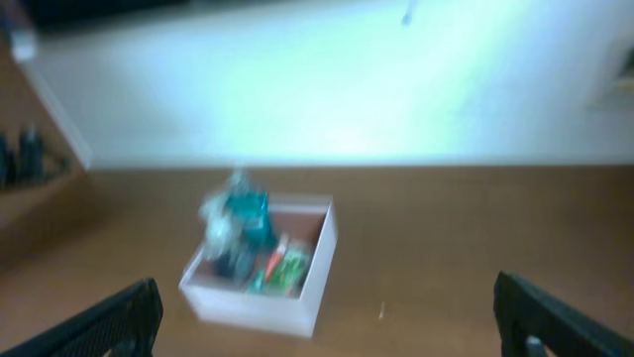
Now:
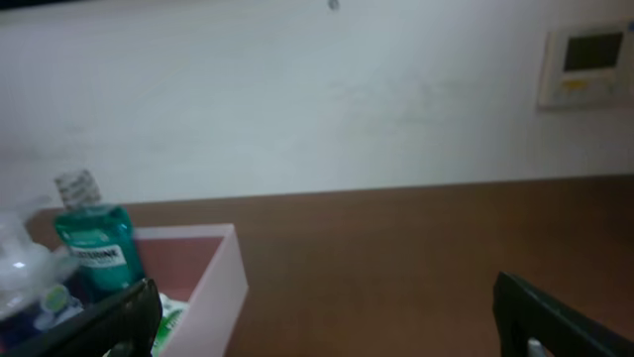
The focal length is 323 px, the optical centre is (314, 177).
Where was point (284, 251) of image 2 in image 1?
[360, 218]
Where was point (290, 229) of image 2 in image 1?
[364, 200]
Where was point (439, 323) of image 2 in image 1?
[464, 280]
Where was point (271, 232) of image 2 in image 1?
[350, 201]
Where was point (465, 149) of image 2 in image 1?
[516, 138]
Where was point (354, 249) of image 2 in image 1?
[411, 220]
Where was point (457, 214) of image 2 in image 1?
[498, 196]
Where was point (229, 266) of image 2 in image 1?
[329, 234]
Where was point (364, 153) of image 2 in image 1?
[425, 138]
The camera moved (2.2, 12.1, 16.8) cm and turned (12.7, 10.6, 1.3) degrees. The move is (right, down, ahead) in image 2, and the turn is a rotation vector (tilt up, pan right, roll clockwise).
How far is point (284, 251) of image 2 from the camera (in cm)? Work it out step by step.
In image 1: (360, 218)
Lens distortion: small
Corrected for the turn = (360, 218) rotated by (-12.7, -10.6, -1.3) degrees = (302, 293)
Parallax in y = 293 - 251 = 42 px
Pixels from centre = 293 - 177 = 116 px
Depth = (focal length * move down - pixels from centre * move ahead) / parallax = (323 * 12.1 - 116 * 16.8) / 42 = (3908.3 - 1948.8) / 42 = 1959.5 / 42 = 46.7 cm
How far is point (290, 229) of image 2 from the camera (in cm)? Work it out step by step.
In image 1: (364, 200)
Lens distortion: small
Corrected for the turn = (364, 200) rotated by (-12.7, -10.6, -1.3) degrees = (306, 273)
Parallax in y = 273 - 229 = 44 px
Pixels from centre = 273 - 177 = 96 px
Depth = (focal length * move down - pixels from centre * move ahead) / parallax = (323 * 12.1 - 96 * 16.8) / 44 = (3908.3 - 1612.8) / 44 = 2295.5 / 44 = 52.2 cm
